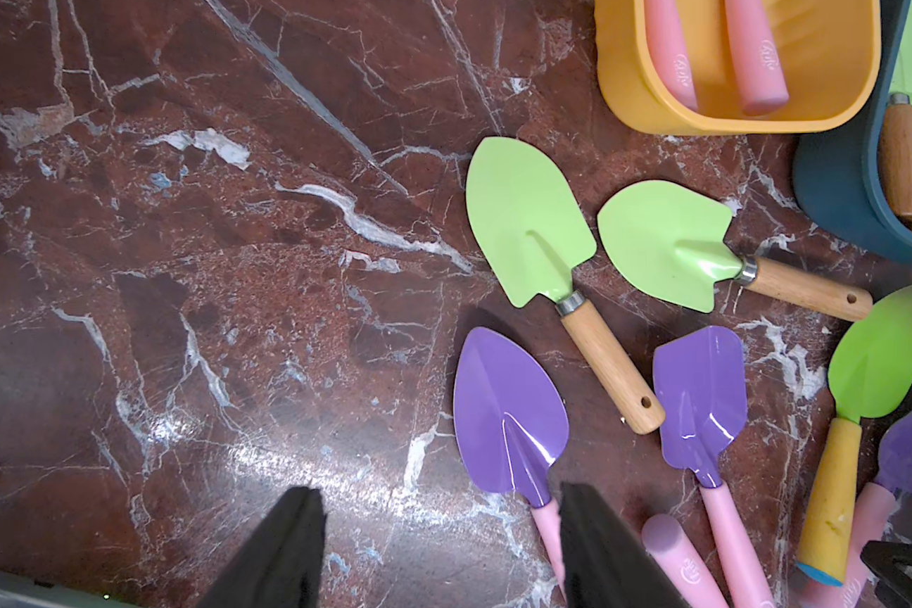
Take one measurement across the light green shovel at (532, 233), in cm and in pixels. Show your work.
Real size: about 17.0 cm
Edges: (486, 138), (612, 399)
Apparent size = sqrt((612 - 486)^2 + (399 - 138)^2) = 290 px
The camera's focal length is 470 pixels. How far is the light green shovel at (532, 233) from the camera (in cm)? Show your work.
Distance from the camera = focal length * real size / apparent size = 470 * 17.0 / 290 = 27.6 cm
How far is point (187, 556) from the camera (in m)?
0.26
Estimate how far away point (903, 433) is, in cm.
35.0
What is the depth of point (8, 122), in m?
0.25
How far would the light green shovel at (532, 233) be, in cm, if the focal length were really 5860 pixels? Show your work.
Distance from the camera = focal length * real size / apparent size = 5860 * 17.0 / 290 = 343.5 cm
